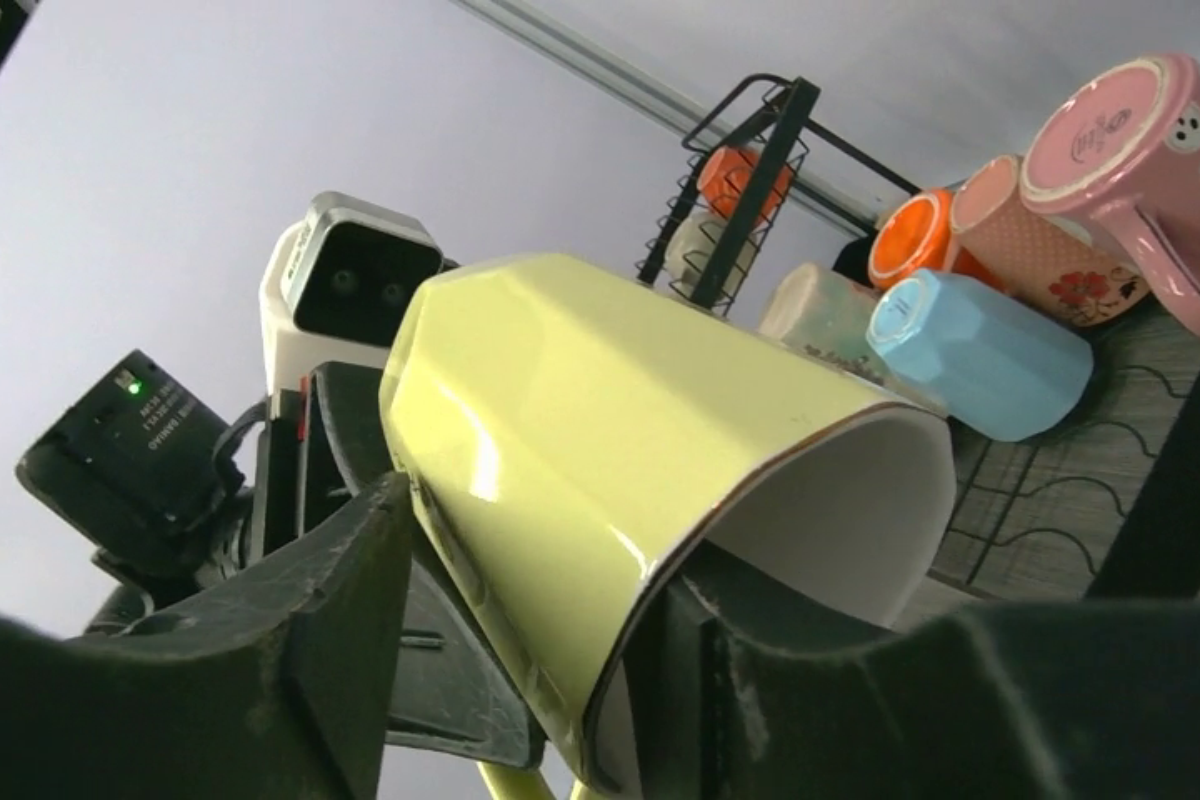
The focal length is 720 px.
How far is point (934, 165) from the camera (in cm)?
72.6
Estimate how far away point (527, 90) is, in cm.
82.4
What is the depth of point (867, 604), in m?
0.133
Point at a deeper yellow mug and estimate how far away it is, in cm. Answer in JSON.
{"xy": [612, 432], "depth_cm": 10.4}
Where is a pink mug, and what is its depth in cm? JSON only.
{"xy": [1132, 154], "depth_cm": 33.0}
